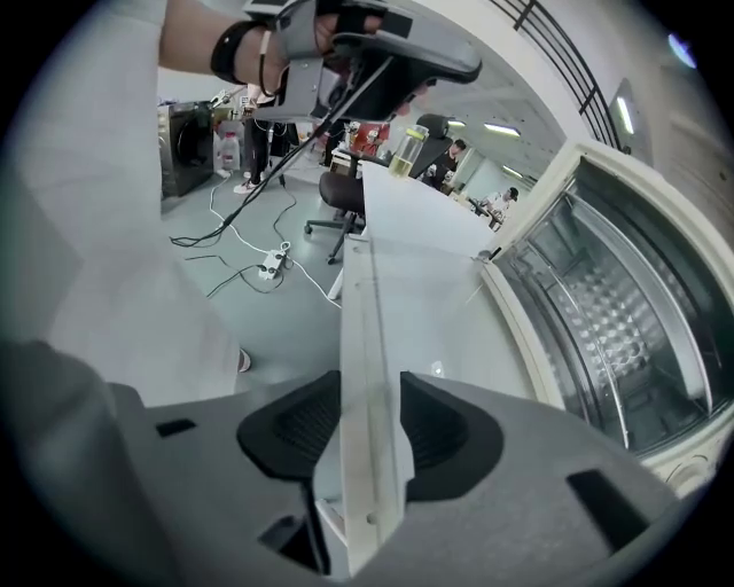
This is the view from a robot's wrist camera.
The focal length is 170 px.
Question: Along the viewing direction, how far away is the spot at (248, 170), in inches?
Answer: 66.1 in

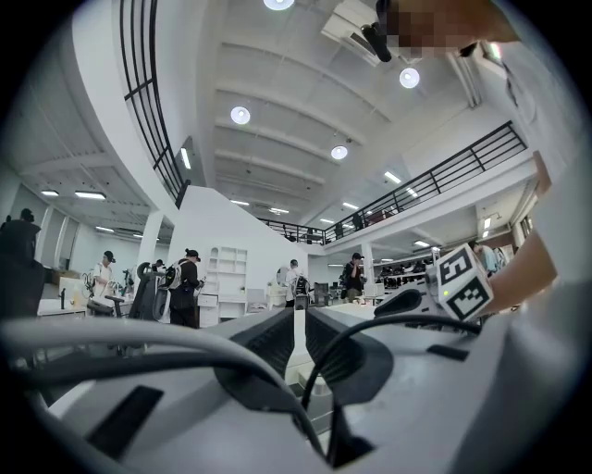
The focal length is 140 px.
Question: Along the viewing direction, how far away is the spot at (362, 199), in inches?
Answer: 285.9 in

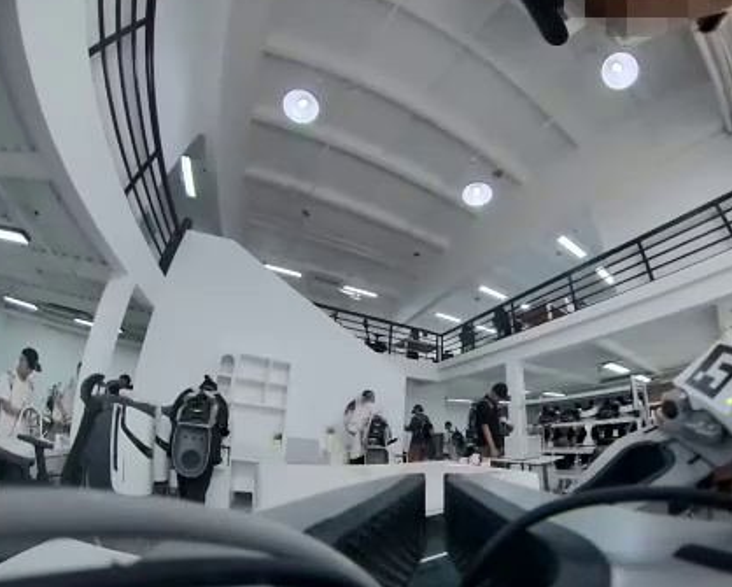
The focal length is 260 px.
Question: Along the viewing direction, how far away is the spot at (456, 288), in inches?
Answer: 270.4 in

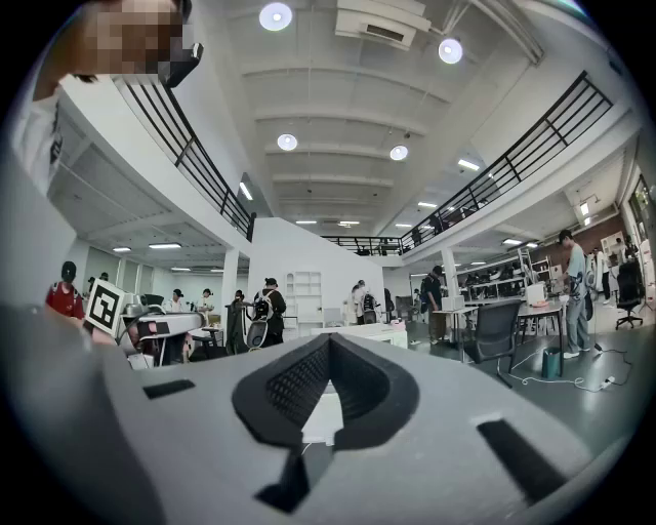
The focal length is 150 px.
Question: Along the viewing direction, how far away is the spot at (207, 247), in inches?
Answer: 147.8 in

